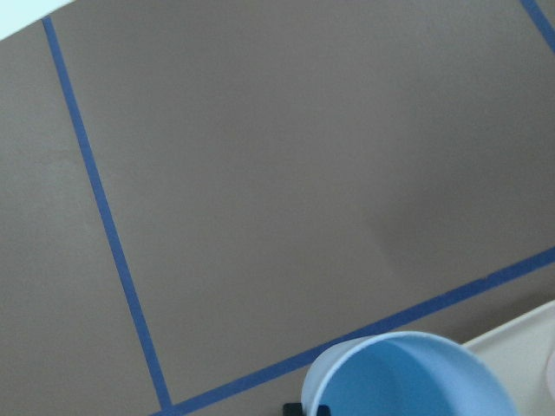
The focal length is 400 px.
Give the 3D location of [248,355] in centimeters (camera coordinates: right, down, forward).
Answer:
(-2.3, 11.5, 31.8)

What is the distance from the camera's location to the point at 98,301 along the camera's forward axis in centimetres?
34.9

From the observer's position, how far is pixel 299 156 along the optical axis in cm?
34.2

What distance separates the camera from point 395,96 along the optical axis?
0.337 meters

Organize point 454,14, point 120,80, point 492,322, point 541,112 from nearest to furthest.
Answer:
point 492,322 → point 541,112 → point 454,14 → point 120,80

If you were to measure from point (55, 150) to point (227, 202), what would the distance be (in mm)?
181

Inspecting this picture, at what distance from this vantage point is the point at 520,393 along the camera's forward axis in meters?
0.280

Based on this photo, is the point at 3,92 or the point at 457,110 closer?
the point at 457,110

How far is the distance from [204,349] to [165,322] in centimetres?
4.0

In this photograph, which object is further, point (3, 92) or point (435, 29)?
point (3, 92)

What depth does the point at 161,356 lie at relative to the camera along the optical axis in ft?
1.083

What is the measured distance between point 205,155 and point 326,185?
111 mm

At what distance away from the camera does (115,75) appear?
1.273ft

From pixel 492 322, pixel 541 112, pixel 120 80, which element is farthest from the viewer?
pixel 120 80

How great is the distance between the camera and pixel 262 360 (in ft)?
1.037

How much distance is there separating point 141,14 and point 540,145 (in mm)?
375

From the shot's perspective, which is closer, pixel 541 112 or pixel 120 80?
pixel 541 112

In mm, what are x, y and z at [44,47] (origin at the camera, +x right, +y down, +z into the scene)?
(-237, -166, 408)

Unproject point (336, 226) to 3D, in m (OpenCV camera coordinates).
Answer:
(0.048, 0.013, 0.326)

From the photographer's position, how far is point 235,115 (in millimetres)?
359

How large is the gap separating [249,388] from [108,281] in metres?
0.151

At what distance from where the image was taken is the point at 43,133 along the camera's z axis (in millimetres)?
391

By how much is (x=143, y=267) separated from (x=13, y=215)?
145mm
